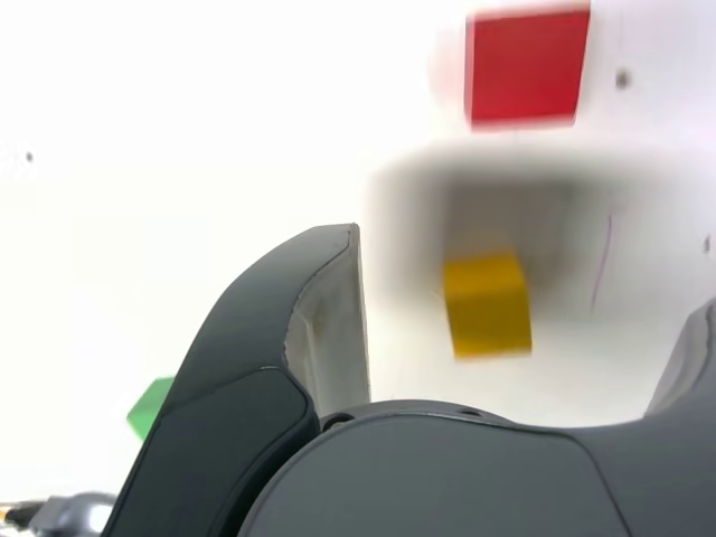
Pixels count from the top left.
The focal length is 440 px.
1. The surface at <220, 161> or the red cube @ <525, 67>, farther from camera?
the surface at <220, 161>
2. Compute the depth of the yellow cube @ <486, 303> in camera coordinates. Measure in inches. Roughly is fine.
9 inches
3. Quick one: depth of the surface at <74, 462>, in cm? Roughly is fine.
40 centimeters
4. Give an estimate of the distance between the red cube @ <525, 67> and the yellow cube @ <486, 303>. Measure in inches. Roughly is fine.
4 inches
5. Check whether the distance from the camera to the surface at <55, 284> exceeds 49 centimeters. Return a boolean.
false
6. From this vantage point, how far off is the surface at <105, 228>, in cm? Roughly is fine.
27 centimeters
